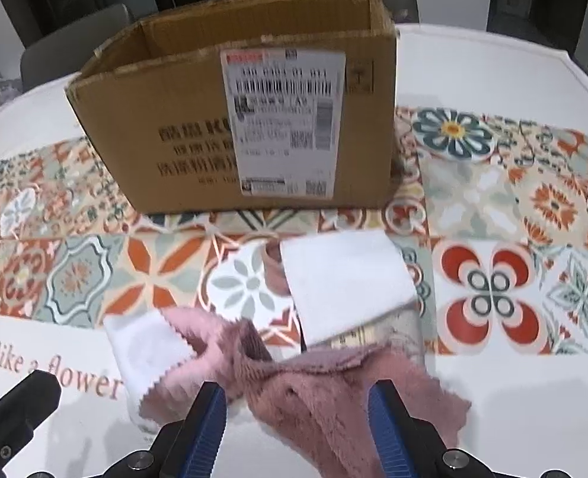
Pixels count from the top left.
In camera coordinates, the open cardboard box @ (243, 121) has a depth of 0.24 metres.
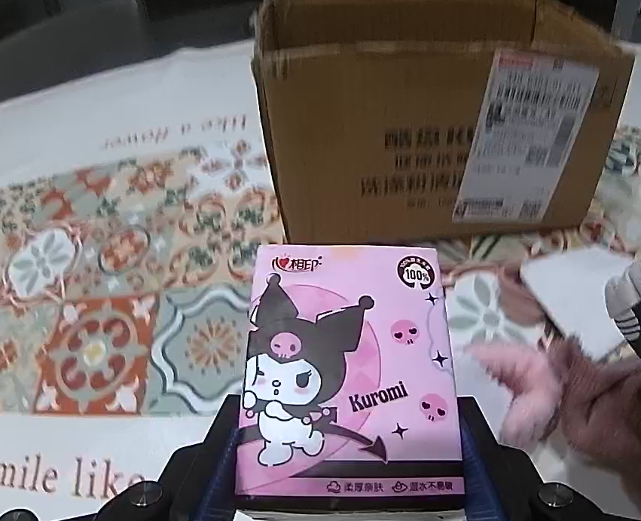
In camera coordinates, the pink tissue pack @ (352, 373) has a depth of 0.10 metres.
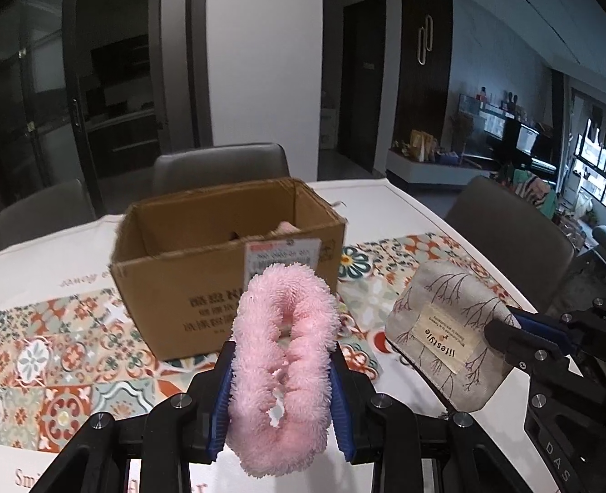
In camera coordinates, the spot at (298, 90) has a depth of 1.32 metres.
